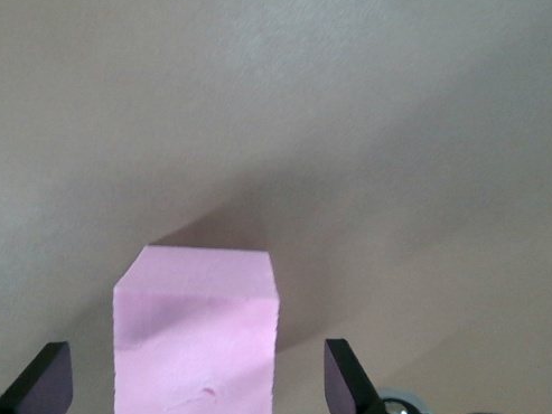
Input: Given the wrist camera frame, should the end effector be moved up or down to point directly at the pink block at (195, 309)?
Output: up
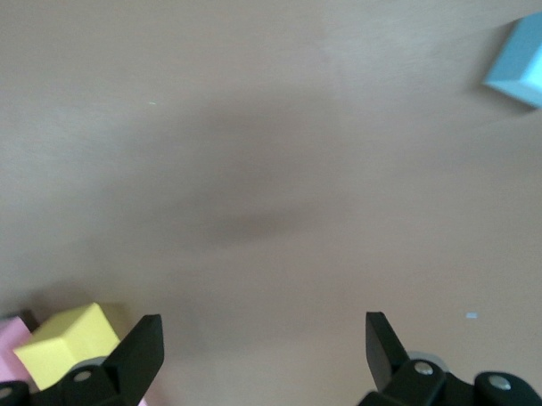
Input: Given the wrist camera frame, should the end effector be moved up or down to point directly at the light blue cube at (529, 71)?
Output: up
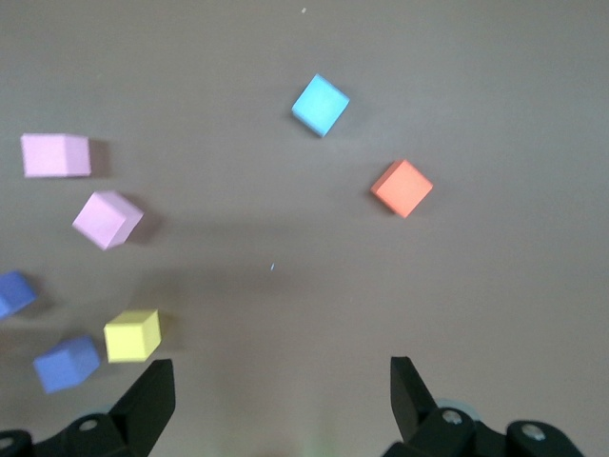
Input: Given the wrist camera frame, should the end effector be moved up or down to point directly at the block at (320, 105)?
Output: up
